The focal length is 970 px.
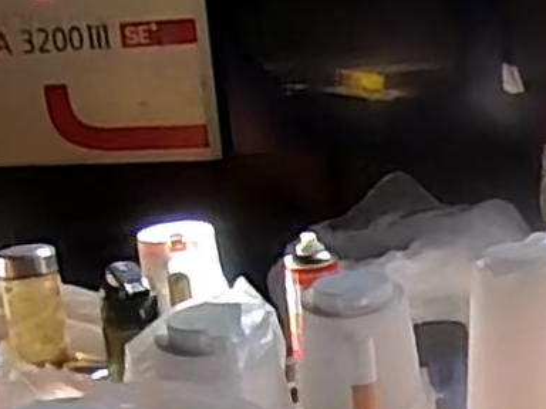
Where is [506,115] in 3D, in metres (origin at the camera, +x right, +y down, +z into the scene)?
(0.659, -0.252, 2.687)

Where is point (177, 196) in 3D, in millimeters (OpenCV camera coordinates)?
(-232, -18, 2413)

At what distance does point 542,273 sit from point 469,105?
191.4 centimetres

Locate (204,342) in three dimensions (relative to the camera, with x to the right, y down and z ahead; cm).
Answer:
(-5.3, 10.9, 76.6)

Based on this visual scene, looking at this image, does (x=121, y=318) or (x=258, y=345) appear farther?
(x=121, y=318)

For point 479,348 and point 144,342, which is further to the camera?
point 479,348

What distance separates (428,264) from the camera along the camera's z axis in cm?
136.9

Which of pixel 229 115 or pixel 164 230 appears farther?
pixel 229 115

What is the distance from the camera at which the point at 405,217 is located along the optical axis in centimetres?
174.1

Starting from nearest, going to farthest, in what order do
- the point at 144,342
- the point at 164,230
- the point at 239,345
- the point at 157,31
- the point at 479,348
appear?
the point at 239,345
the point at 144,342
the point at 479,348
the point at 164,230
the point at 157,31

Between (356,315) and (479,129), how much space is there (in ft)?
6.54

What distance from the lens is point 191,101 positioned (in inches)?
92.57

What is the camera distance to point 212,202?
2389 millimetres

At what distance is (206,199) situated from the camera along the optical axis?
2.40m

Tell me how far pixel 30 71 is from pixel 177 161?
448 mm

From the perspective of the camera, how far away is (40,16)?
2.46 m

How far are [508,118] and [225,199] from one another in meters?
0.86

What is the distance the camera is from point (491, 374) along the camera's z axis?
899mm

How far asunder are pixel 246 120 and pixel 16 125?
59.2 centimetres

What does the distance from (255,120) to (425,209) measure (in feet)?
2.57

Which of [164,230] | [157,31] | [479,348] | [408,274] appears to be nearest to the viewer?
[479,348]

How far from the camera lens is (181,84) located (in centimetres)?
235.5

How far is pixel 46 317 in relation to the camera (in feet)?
4.08
